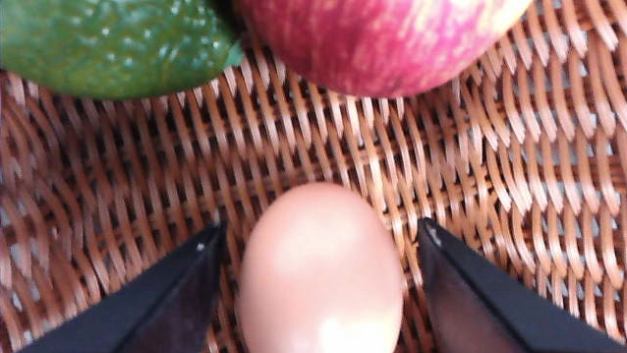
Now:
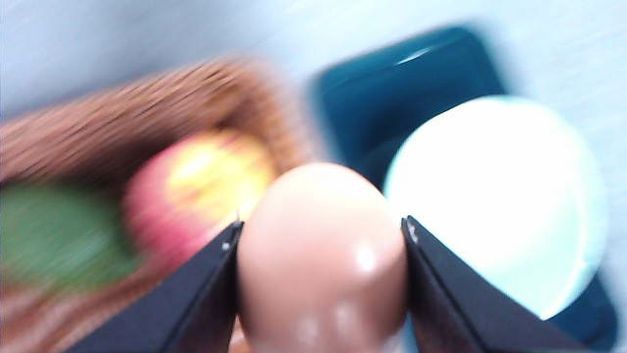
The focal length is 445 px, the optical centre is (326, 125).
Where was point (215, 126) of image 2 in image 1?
out of view
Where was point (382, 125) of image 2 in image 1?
out of view
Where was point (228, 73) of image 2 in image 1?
out of view
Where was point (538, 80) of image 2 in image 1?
out of view
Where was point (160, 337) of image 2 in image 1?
on the gripper
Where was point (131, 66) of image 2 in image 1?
out of view
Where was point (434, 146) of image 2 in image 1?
out of view
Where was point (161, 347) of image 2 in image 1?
on the gripper
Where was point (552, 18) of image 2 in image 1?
out of view
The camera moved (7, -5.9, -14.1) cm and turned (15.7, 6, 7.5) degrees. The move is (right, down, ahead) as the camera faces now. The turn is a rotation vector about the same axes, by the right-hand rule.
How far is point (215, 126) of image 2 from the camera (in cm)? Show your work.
In image 1: out of view, so can't triangulate
Depth by eye ≈ 27.9 cm
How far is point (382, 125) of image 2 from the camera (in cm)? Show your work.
In image 1: out of view, so can't triangulate
Depth by eye ≈ 34.0 cm
